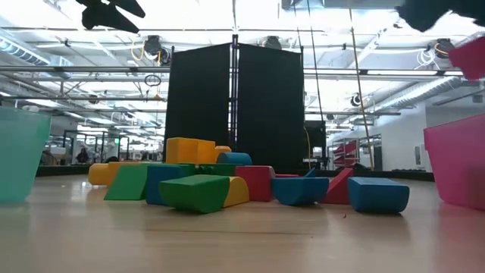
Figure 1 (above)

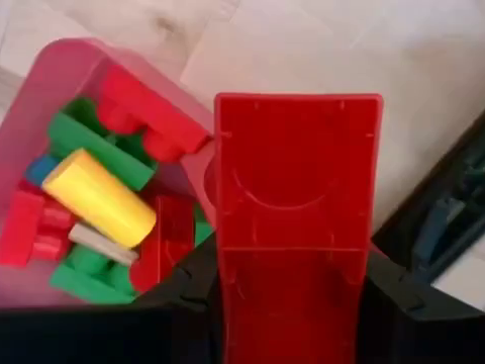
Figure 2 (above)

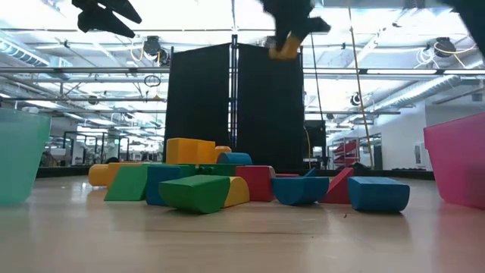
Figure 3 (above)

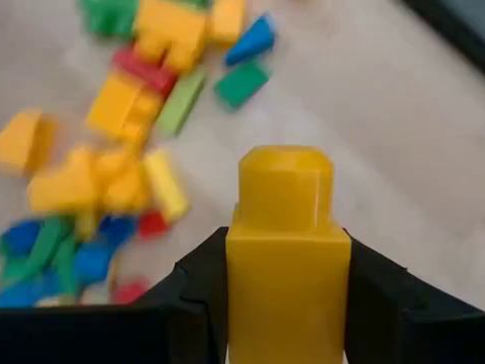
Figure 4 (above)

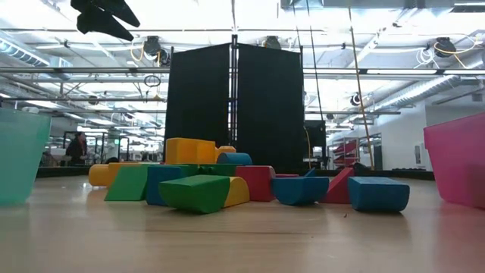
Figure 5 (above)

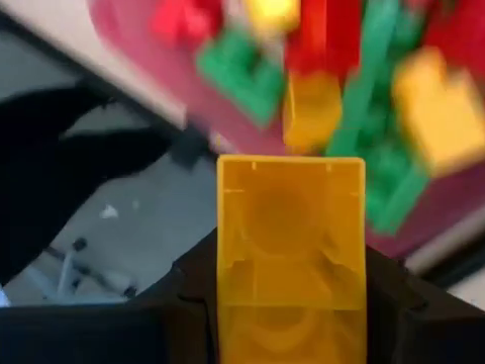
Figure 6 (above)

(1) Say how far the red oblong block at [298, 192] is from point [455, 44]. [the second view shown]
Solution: 21.8cm
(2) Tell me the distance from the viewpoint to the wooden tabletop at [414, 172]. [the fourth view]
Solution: 35.5cm
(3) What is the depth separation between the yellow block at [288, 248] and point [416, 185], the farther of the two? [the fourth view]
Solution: 27.6cm
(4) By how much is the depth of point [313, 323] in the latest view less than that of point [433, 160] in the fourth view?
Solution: 28.3cm
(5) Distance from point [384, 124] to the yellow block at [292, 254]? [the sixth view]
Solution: 18.5cm
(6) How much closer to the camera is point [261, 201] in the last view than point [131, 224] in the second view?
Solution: 12.6cm
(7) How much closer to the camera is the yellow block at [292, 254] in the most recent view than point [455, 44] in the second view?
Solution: 14.2cm
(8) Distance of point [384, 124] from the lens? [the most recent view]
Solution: 22.4cm
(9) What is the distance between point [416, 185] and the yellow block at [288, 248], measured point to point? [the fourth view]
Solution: 33.1cm
